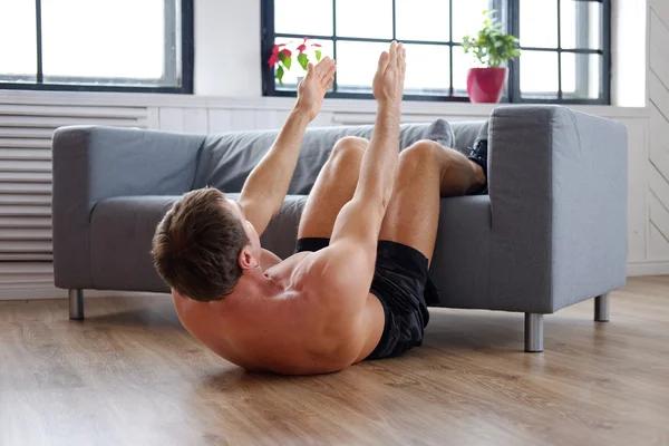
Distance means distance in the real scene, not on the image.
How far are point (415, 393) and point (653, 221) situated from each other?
327 cm

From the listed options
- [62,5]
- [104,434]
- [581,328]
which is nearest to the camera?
[104,434]

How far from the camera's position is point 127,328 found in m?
2.99

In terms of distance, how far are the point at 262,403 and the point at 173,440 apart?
0.30m

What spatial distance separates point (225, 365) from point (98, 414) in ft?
1.77

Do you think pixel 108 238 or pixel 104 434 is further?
pixel 108 238

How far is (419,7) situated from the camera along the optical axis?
4691mm

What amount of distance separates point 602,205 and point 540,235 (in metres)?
0.46

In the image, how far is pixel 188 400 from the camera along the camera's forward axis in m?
1.86

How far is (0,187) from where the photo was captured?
12.6 ft

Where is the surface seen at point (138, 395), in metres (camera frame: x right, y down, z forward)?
(-0.44, 0.39, 1.93)

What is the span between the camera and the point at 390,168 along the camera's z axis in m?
2.07

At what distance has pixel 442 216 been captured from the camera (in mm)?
2477

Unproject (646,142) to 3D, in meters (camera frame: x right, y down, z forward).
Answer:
(1.71, -0.44, 4.72)

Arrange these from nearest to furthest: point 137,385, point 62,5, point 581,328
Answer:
point 137,385 < point 581,328 < point 62,5

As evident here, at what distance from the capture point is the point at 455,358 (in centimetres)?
232

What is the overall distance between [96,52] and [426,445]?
3.24 meters

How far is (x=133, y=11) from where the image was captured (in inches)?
167

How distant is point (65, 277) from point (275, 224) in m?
0.93

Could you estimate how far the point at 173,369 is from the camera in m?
2.22

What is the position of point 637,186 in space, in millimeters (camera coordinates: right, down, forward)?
(1649, -197, 4684)

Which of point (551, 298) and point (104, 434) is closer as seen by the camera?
point (104, 434)

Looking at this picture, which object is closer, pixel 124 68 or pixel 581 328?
pixel 581 328
